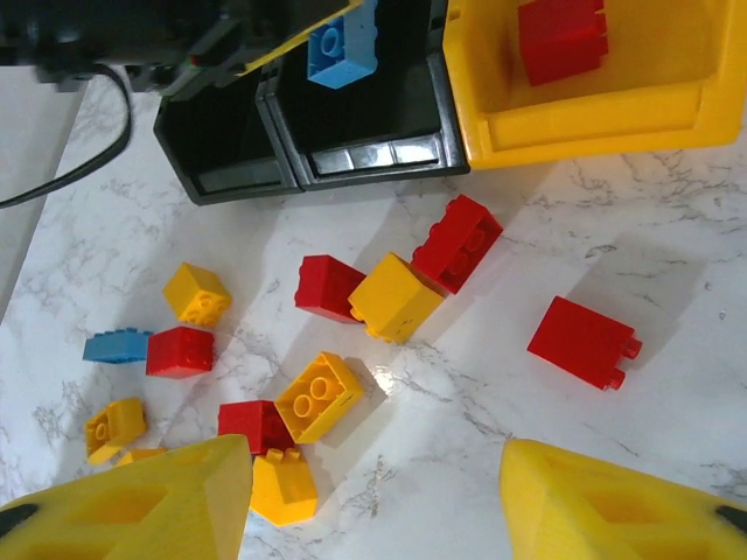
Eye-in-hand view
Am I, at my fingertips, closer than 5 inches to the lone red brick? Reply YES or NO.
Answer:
NO
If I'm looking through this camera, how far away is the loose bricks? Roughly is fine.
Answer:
10 inches
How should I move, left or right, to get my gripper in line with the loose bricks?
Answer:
Right
